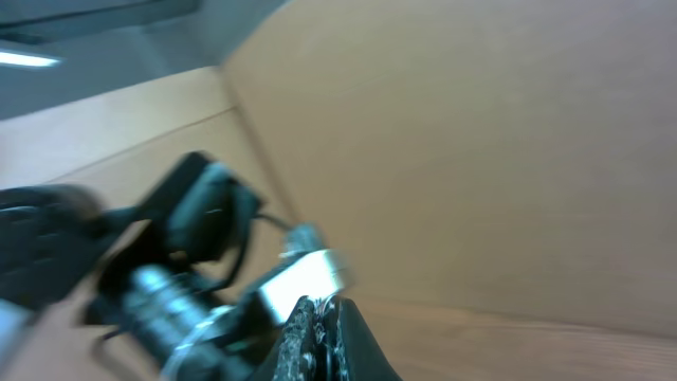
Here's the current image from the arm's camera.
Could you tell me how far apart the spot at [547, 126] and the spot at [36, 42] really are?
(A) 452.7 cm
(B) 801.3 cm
A
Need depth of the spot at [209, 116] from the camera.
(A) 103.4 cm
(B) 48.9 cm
A
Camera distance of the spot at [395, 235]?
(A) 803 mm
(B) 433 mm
A
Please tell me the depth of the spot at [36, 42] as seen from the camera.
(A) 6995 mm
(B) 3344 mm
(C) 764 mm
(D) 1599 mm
B
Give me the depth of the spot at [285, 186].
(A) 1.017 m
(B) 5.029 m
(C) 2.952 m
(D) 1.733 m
A
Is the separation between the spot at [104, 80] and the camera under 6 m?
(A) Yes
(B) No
A
